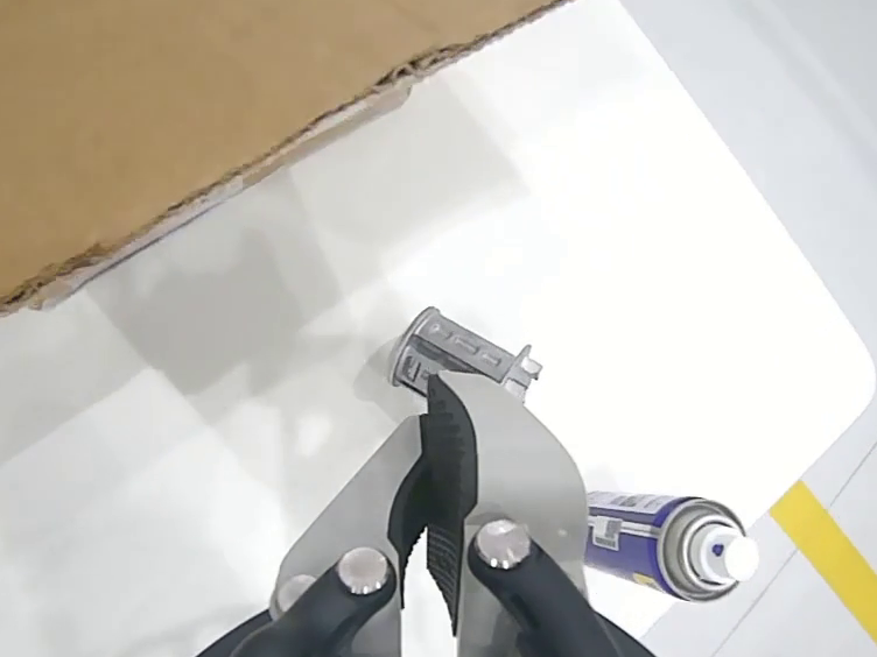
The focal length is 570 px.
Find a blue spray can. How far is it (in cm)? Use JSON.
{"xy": [686, 548], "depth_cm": 22.8}
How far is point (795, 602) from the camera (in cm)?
104.5
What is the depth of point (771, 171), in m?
1.141
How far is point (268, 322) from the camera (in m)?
0.300
